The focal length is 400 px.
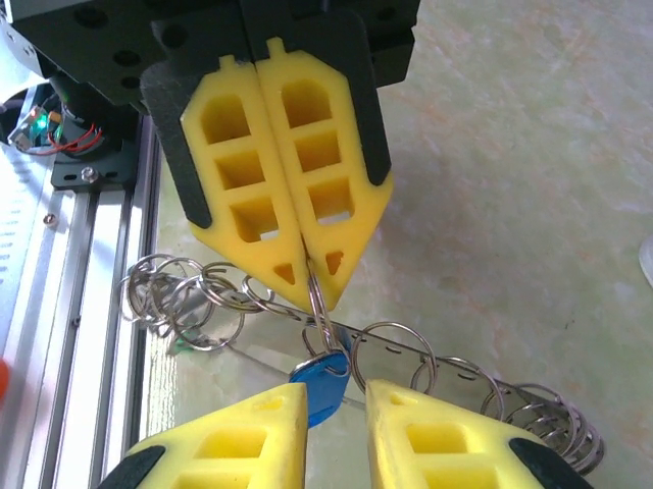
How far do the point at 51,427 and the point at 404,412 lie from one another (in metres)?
0.294

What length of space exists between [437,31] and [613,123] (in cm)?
23.7

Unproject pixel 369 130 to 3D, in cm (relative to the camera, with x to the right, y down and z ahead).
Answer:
(0.9, -2.7, 9.3)

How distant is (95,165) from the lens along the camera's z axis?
0.360m

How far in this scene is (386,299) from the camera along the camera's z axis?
32.6 centimetres

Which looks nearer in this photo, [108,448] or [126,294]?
[108,448]

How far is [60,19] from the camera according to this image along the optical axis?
8.8 cm

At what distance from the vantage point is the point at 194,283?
31.8cm

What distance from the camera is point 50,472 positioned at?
25.5 cm

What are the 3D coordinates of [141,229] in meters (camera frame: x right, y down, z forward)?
(-0.162, -0.013, 0.342)

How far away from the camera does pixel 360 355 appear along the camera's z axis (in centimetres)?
30.2

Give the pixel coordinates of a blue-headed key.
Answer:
[324, 379]

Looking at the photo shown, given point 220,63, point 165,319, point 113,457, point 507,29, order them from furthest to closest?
point 507,29 > point 165,319 > point 113,457 > point 220,63

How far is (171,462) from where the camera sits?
0.197 ft

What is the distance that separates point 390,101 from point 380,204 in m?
0.376

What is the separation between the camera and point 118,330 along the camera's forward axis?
301 millimetres

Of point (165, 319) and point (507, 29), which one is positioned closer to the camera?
point (165, 319)

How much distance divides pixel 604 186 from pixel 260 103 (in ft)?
1.407
